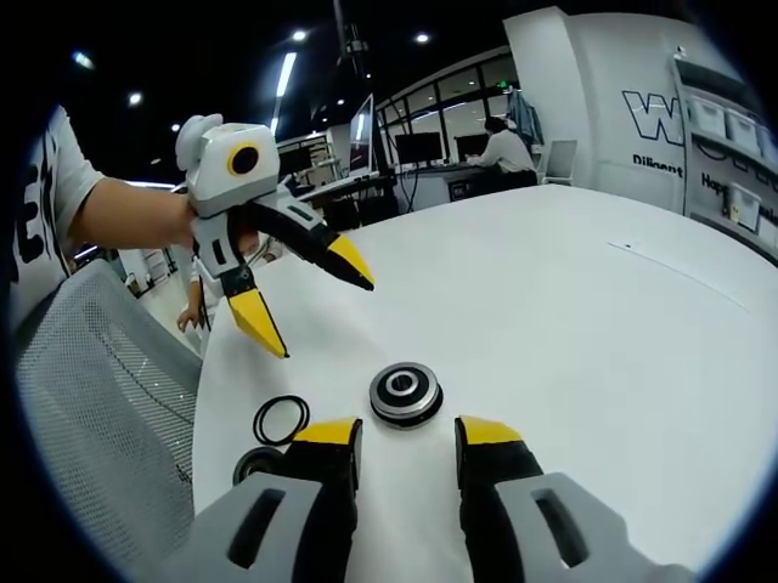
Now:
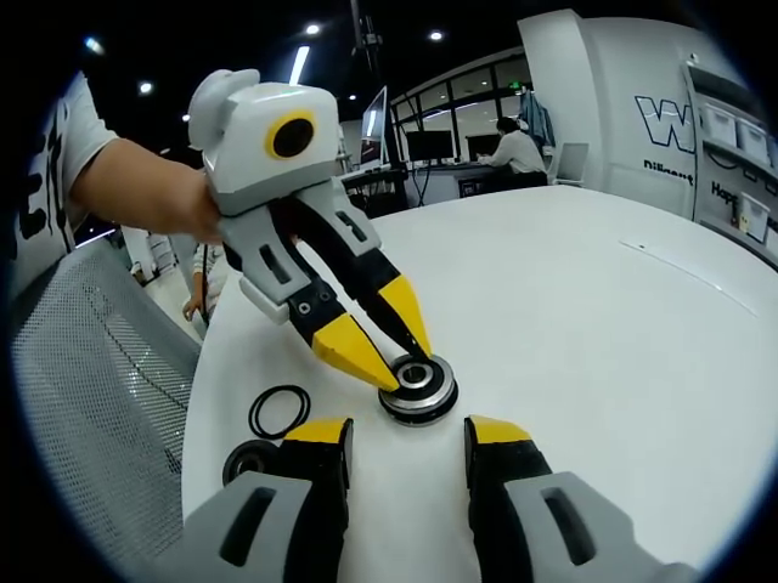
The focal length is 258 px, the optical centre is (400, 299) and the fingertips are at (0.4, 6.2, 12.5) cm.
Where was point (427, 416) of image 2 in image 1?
[415, 420]
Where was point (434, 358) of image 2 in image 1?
[419, 367]
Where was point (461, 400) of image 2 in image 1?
[447, 405]
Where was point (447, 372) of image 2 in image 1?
[432, 379]
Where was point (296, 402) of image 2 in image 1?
[296, 411]
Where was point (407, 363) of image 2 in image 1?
[395, 372]
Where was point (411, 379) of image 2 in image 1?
[399, 387]
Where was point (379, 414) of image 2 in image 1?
[372, 420]
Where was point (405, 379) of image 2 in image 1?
[393, 387]
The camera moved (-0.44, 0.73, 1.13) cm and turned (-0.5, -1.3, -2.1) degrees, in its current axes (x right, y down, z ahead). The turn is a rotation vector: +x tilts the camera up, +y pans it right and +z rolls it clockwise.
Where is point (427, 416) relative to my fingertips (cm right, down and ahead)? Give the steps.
Match in image 1: (415, 420)
Lens distortion: too large to triangulate
Estimated depth ≈ 12.1 cm
Right of the camera ≈ 1.3 cm
Down from the camera ≈ 6.0 cm
Offset = (right, down, depth) - fingertips = (1.3, 6.0, 12.1) - (0.4, 6.2, 12.5) = (0.9, -0.2, -0.4) cm
Between the fingers? yes
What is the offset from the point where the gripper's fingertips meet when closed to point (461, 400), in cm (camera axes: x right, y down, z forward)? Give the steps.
Match in image 1: (447, 405)
Lens distortion: too large to triangulate
Estimated depth ≈ 13.5 cm
Right of the camera ≈ 3.4 cm
Down from the camera ≈ 5.7 cm
Offset = (right, down, depth) - fingertips = (3.4, 5.7, 13.5) - (0.4, 6.2, 12.5) = (3.0, -0.5, 1.0) cm
Between the fingers? maybe
